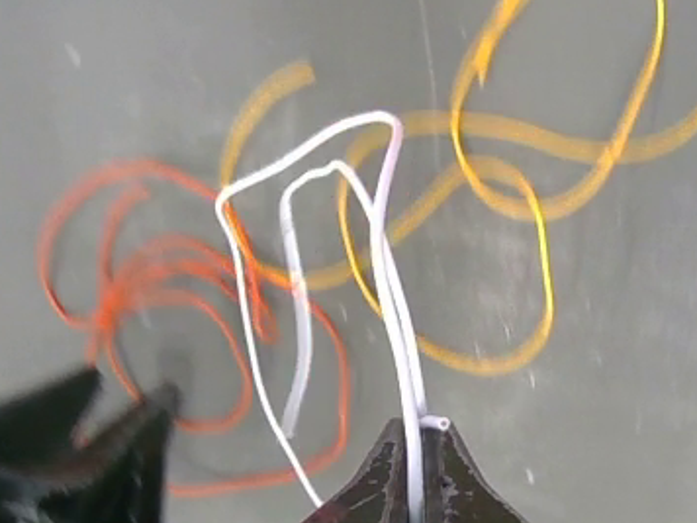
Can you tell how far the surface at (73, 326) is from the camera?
40.0 cm.

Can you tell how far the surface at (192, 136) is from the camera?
36.0 cm.

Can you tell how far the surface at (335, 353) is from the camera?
35.5 cm.

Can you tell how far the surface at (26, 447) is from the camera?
31.7 cm.

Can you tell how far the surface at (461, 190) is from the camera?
32.3 cm.

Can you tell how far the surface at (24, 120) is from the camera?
38.8 cm.

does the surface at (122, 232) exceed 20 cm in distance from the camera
Yep.

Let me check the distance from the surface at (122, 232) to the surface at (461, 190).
16.5 cm.

